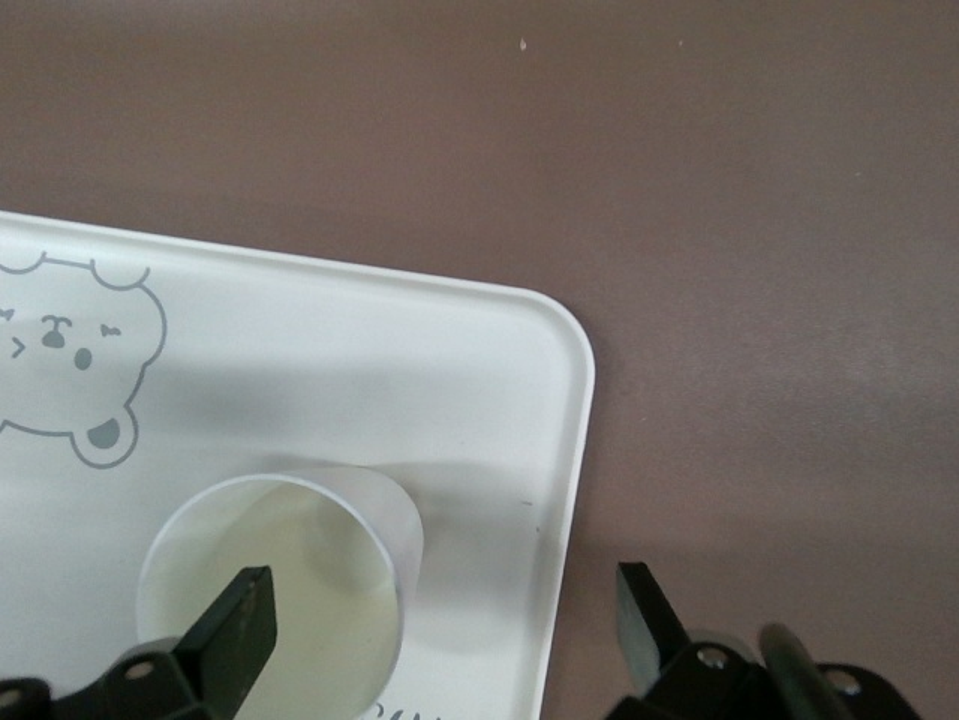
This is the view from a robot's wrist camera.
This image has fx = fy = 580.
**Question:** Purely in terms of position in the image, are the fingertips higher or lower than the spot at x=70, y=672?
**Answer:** In the image, the fingertips appear higher than the spot at x=70, y=672.

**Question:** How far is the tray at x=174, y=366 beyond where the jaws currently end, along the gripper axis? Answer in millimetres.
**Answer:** 96 mm from the fingertips.

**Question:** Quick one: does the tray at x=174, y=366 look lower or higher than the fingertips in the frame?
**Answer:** In the frame, the tray at x=174, y=366 appears higher than the fingertips.

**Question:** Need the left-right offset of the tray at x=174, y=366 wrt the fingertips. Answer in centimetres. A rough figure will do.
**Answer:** My estimate is 12 cm to the left.

